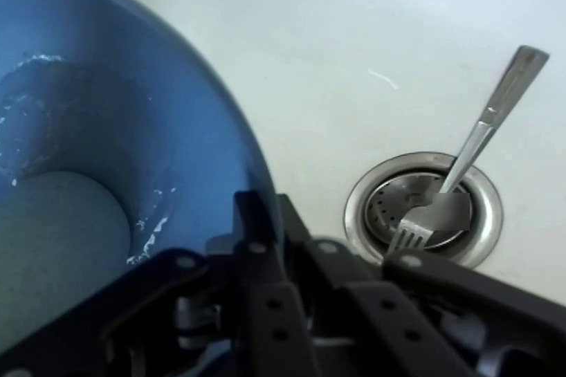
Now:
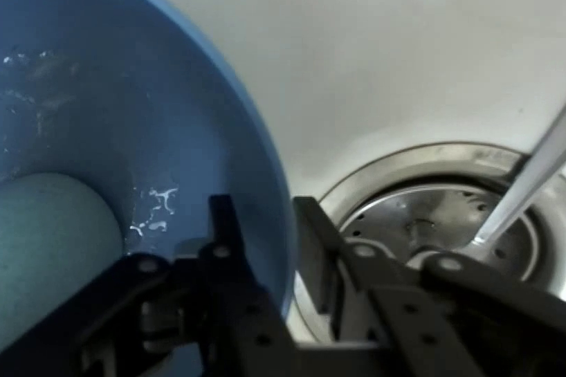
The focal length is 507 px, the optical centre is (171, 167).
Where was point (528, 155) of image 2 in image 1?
[456, 157]
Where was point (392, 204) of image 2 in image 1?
[397, 184]
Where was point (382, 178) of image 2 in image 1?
[389, 172]
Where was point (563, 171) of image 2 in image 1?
[475, 164]
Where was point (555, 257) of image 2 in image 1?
[479, 208]
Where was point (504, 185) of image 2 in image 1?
[448, 173]
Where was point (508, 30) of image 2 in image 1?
[440, 102]
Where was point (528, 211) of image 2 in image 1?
[463, 185]
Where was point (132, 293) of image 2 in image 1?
on the gripper
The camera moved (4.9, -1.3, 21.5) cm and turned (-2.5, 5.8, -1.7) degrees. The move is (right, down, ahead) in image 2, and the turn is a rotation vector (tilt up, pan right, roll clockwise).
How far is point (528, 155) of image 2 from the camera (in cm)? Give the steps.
In image 1: (456, 157)
Lens distortion: small
With the camera's turn undone = (456, 157) rotated by (2.5, -5.8, 1.7) degrees = (393, 143)
Parallax in x = 393 - 528 = -135 px
Pixels from centre = 393 - 171 = 222 px
Depth = (focal length * move right - pixels from centre * move ahead) / parallax = (507 * 4.9 - 222 * 21.5) / (-135) = (2484.3 - 4773) / (-135) = -2288.7 / (-135) = 17.0 cm
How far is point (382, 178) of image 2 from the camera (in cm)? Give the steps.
In image 1: (389, 172)
Lens distortion: small
With the camera's turn undone = (389, 172) rotated by (2.5, -5.8, 1.7) degrees = (331, 156)
Parallax in x = 331 - 382 = -51 px
Pixels from centre = 331 - 171 = 160 px
Depth = (focal length * move right - pixels from centre * move ahead) / parallax = (507 * 4.9 - 160 * 21.5) / (-51) = (2484.3 - 3440) / (-51) = -955.7 / (-51) = 18.7 cm
